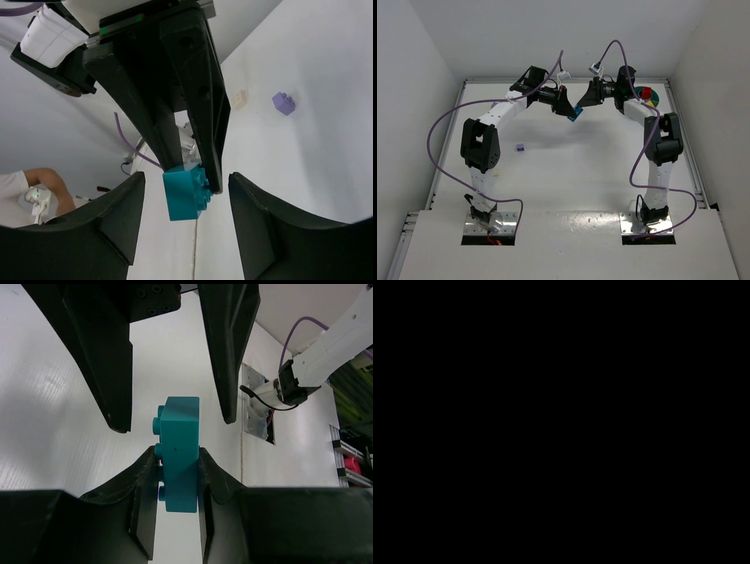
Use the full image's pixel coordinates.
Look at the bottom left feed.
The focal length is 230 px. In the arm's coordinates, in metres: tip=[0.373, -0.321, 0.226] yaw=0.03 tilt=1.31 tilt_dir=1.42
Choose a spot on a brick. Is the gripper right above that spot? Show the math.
Brick: at (180, 453)
Going straight down, the gripper lands at: (96, 486)
Offset right in the image ≈ -0.013 m, after correcting for the viewing angle (in raw pixels, the point is right of the landing spot)
Offset up in the image ≈ -0.008 m, after correcting for the viewing angle (in raw pixels, the point is above the landing spot)
Image right, in the arm's axes = (cos(yaw), sin(yaw)) = (cos(0.03), sin(0.03)) = (1.000, 0.030)
Image up, in the arm's axes = (-sin(yaw), cos(yaw)) = (-0.030, 1.000)
Move = offset right * image right + offset up * image up = -0.013 * (1.000, 0.030) + (-0.008) * (-0.030, 1.000) = (-0.013, -0.008) m
New position = tip + move = (0.373, -0.321) + (-0.013, -0.008) = (0.360, -0.329) m
Length of the move = sqrt((-0.013)^2 + (-0.008)^2) = 0.015 m
Lined up (within 0.02 m)? 0.015 < 0.02, so yes
